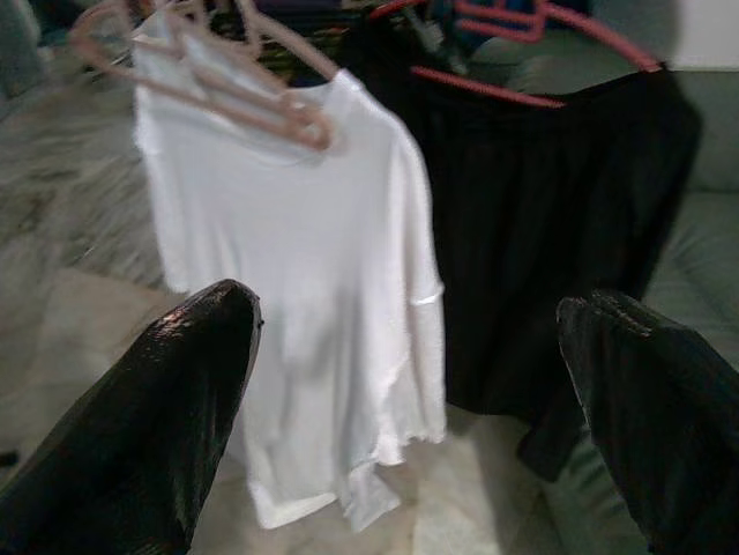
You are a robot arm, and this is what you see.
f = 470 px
Need depth of point column 694, row 461 from the camera.
[A] 127 millimeters
[B] 65 millimeters
Answer: [B]
Find the difference in distance from the camera, point column 476, row 211 versus point column 728, row 384.
[A] 418 millimeters
[B] 609 millimeters
[C] 887 millimeters
Answer: [A]
Tell me the distance between the camera and point column 420, row 420.
[A] 932 millimeters
[B] 499 millimeters
Answer: [B]
Estimate the camera's range to point column 280, row 308.
[A] 1012 millimeters
[B] 1999 millimeters
[C] 512 millimeters
Answer: [C]
Which one's nearer, point column 94, row 17 or point column 594, row 348?
[A] point column 94, row 17
[B] point column 594, row 348
Answer: [B]
Could you work out the distance between point column 594, row 348 and point column 476, row 211?
[A] 575 millimeters
[B] 812 millimeters
[C] 407 millimeters
Answer: [C]
